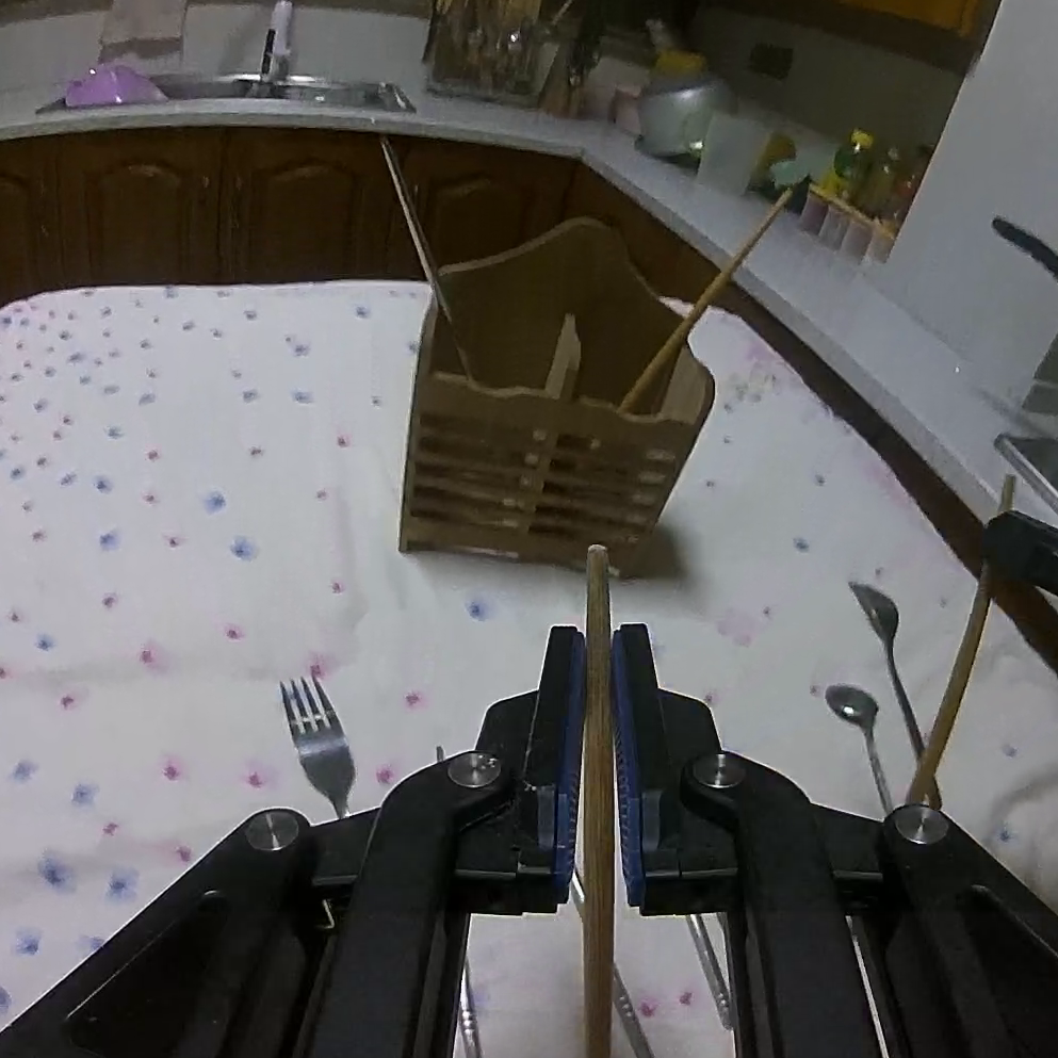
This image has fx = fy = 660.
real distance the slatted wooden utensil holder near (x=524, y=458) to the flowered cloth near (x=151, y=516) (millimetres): 218
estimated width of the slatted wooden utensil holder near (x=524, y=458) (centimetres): 14.4
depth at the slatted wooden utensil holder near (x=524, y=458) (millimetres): 330
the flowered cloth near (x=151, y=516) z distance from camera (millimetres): 313
